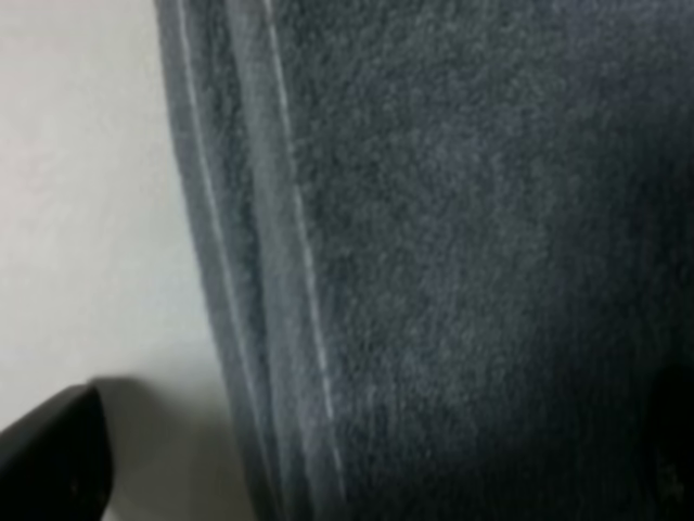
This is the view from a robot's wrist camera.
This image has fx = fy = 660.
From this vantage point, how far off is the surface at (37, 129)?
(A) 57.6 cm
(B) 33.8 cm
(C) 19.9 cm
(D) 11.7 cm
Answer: (D)
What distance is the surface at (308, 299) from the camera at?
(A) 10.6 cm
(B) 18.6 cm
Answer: (A)
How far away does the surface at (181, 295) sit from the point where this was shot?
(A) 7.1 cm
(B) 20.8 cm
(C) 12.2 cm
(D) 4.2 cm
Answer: (C)
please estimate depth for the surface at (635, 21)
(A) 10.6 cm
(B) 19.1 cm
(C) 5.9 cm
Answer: (A)
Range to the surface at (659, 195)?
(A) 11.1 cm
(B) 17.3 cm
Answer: (A)
